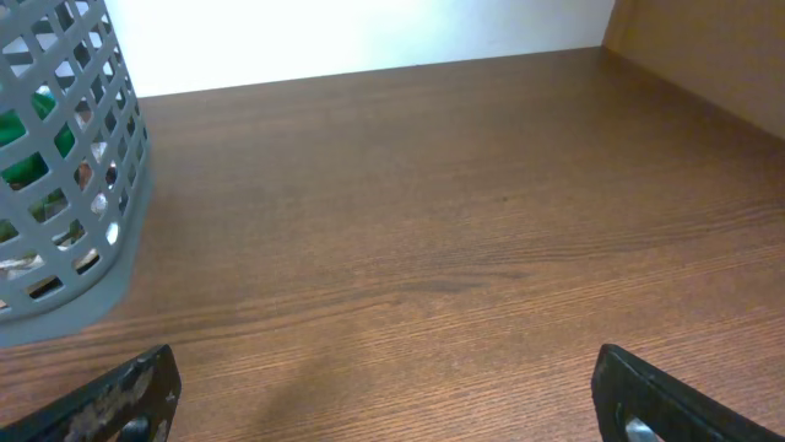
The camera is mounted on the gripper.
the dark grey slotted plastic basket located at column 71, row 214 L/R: left
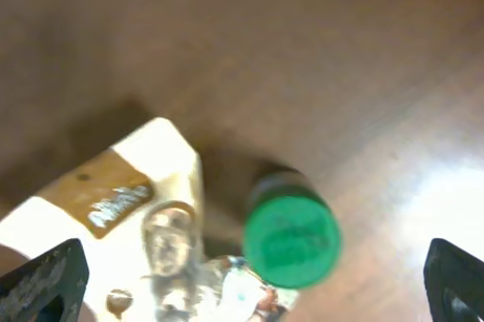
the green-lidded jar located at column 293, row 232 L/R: right
